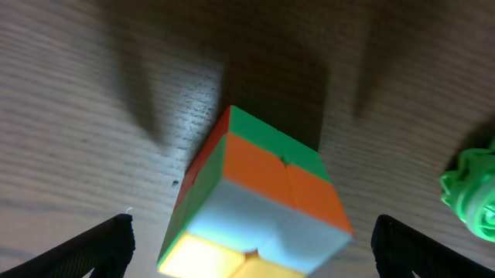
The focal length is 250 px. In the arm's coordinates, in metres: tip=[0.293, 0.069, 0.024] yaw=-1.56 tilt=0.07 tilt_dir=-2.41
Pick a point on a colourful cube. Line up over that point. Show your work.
Colourful cube: at (260, 226)
Spot straight below the gripper: (246, 227)
Gap right in the image ≈ 0.004 m
Gap up in the image ≈ 0.016 m
Image right, in the arm's axes = (cos(yaw), sin(yaw)) = (cos(-1.56), sin(-1.56)) = (0.011, -1.000)
Image up, in the arm's axes = (-sin(yaw), cos(yaw)) = (1.000, 0.011)
Move = gap right × image right + gap up × image up = 0.004 × (0.011, -1.000) + 0.016 × (1.000, 0.011) = (0.016, -0.004) m
Goal = tip + move = (0.293, 0.069) + (0.016, -0.004) = (0.309, 0.065) m
Distance to move = √(0.016² + (-0.004)²) = 0.016 m
Lined up before the move (within 0.02 m)? 0.016 < 0.02, so yes
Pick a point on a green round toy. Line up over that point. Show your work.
Green round toy: at (468, 182)
Spot straight below the gripper: (246, 227)
Gap right in the image ≈ 0.107 m
Gap up in the image ≈ 0.001 m
Image right, in the arm's axes = (cos(yaw), sin(yaw)) = (cos(-1.56), sin(-1.56)) = (0.011, -1.000)
Image up, in the arm's axes = (-sin(yaw), cos(yaw)) = (1.000, 0.011)
Move = gap right × image right + gap up × image up = 0.107 × (0.011, -1.000) + 0.001 × (1.000, 0.011) = (0.002, -0.107) m
Goal = tip + move = (0.293, 0.069) + (0.002, -0.107) = (0.295, -0.038) m
Distance to move = √(0.002² + (-0.107)²) = 0.107 m
Lined up before the move (within 0.02 m)? 0.107 ≥ 0.02, so no
